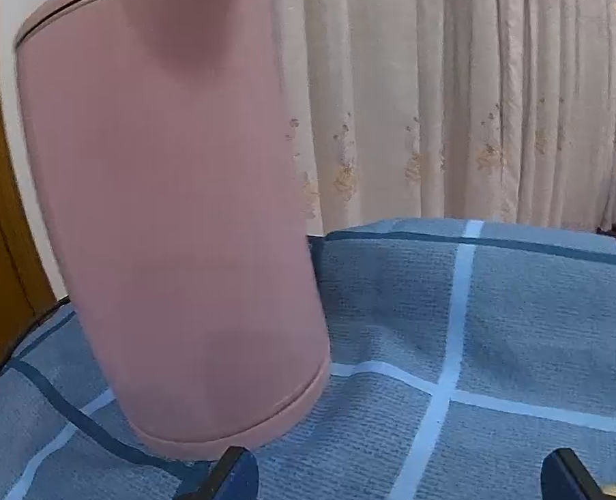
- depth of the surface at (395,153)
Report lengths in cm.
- Around 107.3 centimeters
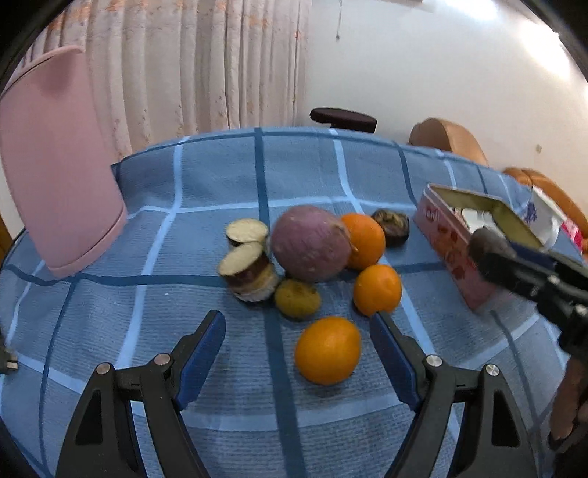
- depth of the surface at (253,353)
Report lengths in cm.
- Around 12.8 centimeters
